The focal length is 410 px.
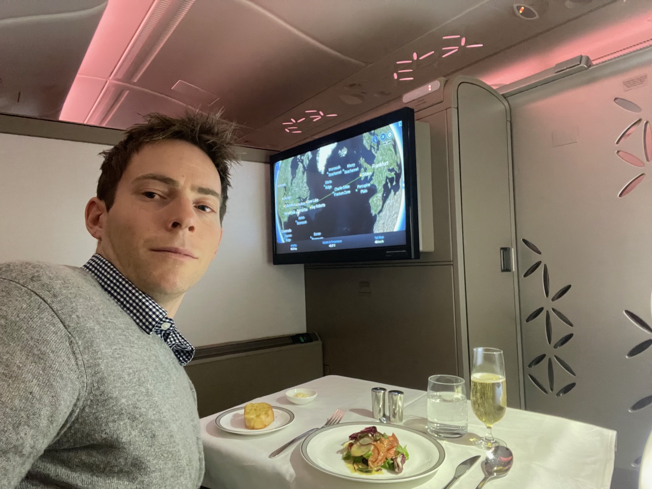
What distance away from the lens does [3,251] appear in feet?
6.62

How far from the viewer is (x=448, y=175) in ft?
6.45

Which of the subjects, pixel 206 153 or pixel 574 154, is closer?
pixel 206 153

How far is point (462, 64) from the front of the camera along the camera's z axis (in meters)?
2.22

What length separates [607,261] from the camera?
1.89 m

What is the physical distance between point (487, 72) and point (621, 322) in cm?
145

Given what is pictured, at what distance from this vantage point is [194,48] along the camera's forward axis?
2.12 m

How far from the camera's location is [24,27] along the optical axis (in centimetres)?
197

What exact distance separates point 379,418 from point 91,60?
249 cm

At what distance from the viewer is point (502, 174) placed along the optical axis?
7.18 ft

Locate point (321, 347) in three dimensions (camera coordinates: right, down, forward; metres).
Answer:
(-0.03, 0.72, 2.85)

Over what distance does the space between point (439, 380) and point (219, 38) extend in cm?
188

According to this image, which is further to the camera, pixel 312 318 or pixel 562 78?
pixel 312 318

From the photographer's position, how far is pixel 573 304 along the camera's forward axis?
2.00m

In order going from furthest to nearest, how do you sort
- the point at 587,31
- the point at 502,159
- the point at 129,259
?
the point at 502,159 → the point at 587,31 → the point at 129,259

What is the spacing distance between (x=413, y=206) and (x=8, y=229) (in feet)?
6.59

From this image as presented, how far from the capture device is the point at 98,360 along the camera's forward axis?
0.62 metres

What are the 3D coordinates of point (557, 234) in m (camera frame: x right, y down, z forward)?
(1.17, -0.05, 2.06)

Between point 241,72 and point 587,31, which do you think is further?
point 241,72

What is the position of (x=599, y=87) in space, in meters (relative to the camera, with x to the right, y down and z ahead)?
(1.29, -0.74, 1.92)

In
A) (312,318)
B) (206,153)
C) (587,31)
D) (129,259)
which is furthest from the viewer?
(312,318)

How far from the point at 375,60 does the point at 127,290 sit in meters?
1.85

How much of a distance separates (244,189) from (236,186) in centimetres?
6
